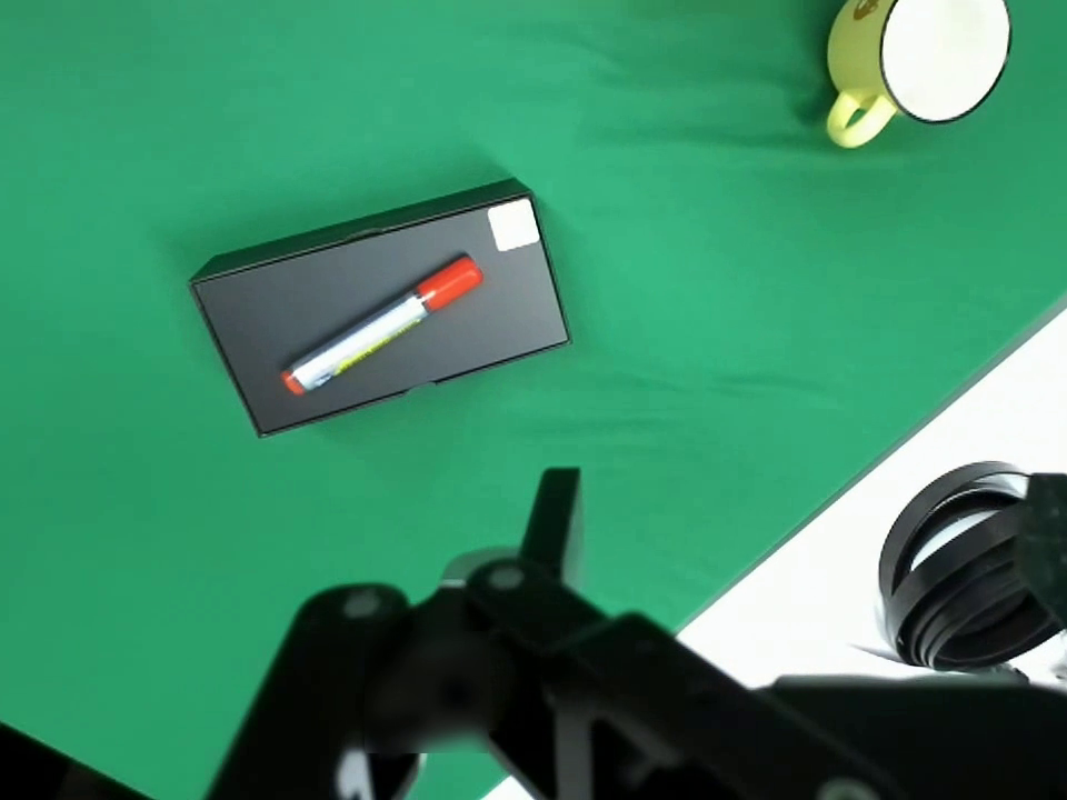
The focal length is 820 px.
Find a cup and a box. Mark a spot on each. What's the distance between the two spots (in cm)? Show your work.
Cup: pixel (918, 51), depth ≈ 50.8 cm
Box: pixel (290, 290), depth ≈ 47.3 cm
Offset in the image plane ≈ 40.6 cm
Depth offset = 50.8 - 47.3 = 3.5 cm
Straight-line distance = √(offset in the image plane² + depth offset²) = √(40.6² + 3.5²) = 40.8 cm
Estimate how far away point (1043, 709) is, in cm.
9.3
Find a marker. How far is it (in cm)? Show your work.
Position in the image: (454, 281)
Edge pixels: (286, 387), (477, 267)
Size in pixels = √((477 - 286)² + (387 - 267)²) = 226 px
Physical size ≈ 13.1 cm
Distance from the camera = focal length × physical size / size in pixels = 820 × 13.1 / 226 = 47.5 cm
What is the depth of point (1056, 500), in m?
0.15
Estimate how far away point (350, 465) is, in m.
0.60
